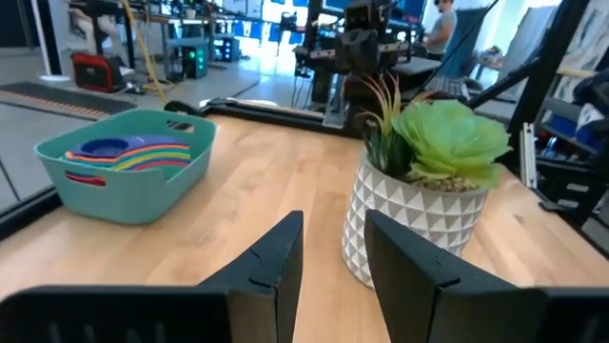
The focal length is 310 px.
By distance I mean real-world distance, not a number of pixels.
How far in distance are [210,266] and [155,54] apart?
4656 millimetres

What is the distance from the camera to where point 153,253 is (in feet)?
1.053

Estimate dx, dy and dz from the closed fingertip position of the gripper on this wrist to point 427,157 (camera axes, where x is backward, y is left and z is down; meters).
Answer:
(-0.137, -0.087, -0.033)

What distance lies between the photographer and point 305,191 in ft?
1.578

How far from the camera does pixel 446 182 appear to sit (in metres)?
0.257

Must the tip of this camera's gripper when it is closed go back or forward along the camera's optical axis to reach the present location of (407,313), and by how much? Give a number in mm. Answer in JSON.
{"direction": "back", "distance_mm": 37}

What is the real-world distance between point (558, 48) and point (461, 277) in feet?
2.544

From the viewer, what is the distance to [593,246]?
0.451m

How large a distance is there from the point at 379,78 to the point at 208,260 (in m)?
0.514

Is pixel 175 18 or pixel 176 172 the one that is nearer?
pixel 176 172

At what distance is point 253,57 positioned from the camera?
488.4 centimetres

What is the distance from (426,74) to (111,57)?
3567mm

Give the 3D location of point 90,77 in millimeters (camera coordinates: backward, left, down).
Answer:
(-3362, 2378, -1073)

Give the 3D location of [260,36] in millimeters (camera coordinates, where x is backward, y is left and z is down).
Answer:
(-4702, 713, -2117)

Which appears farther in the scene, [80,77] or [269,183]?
[80,77]

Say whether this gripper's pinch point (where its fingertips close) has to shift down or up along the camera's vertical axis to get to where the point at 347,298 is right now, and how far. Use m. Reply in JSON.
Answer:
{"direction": "down", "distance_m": 0.103}

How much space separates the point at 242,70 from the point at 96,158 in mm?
5094

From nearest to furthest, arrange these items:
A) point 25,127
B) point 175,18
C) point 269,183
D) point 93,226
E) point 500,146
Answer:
point 500,146
point 93,226
point 269,183
point 25,127
point 175,18

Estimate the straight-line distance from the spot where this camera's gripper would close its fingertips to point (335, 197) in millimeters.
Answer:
370

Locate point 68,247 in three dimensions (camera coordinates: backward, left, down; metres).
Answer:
(-0.312, 0.243, 0.074)

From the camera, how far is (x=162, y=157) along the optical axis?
1.289 feet

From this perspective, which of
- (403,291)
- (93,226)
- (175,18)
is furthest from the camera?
(175,18)

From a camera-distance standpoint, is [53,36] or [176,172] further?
[53,36]

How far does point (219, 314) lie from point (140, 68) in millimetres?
4625

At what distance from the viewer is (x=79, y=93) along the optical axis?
3.293 meters

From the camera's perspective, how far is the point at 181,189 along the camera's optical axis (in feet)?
1.321

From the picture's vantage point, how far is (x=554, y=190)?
0.709 meters
